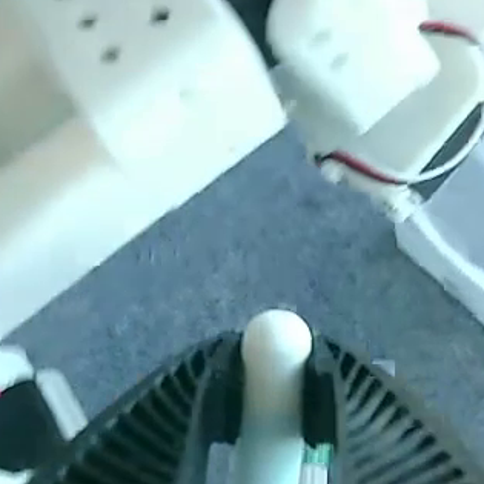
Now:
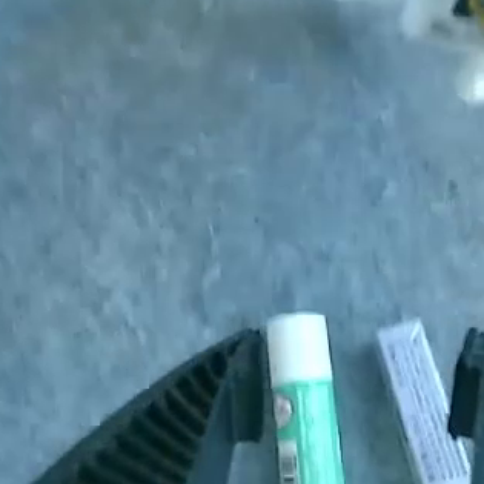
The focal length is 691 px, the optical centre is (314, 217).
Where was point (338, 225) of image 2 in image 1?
[359, 292]
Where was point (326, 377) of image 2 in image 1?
hidden
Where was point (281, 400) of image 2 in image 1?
hidden
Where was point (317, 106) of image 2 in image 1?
[362, 223]
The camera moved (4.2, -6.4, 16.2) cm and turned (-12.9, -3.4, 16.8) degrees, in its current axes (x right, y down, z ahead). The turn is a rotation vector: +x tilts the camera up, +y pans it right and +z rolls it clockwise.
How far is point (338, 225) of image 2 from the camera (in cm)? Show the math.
In image 1: (359, 292)
Lens distortion: small
Corrected for the turn = (359, 292) rotated by (12.9, 3.4, -16.8) degrees = (397, 115)
Shift in y = 115 - 225 = -110 px
Pixels from centre = 115 - 217 = -102 px
Depth = (focal length × move down - pixels from centre × move ahead) / shift = (691 × (-6.4) - (-102) × 16.2) / (-110) = (-4422.4 - (-1652.4)) / (-110) = -2770 / (-110) = 25.2 cm
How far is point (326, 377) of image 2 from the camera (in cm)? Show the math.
In image 1: hidden, so can't triangulate
Depth ≈ 22.1 cm
